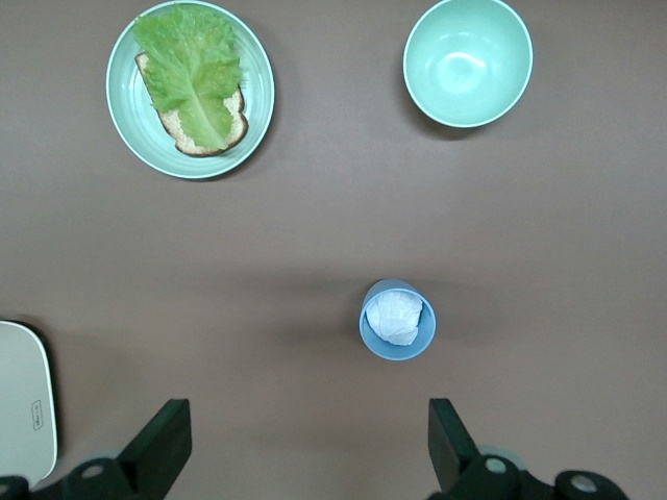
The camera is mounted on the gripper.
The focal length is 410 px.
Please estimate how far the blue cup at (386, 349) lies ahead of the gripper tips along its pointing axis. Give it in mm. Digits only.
288
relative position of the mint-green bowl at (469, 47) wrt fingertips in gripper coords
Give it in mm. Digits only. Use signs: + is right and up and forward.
[+162, +272, +320]
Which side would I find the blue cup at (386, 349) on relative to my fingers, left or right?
right
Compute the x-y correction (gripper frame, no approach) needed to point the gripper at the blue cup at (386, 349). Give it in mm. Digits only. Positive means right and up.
[+66, -71]
